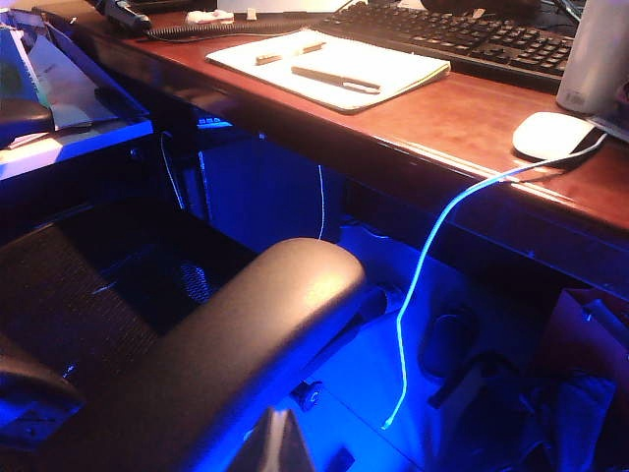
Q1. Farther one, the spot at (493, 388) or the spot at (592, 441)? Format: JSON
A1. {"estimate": "spot at (493, 388)"}

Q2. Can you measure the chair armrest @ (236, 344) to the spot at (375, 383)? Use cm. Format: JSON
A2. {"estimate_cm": 97.1}

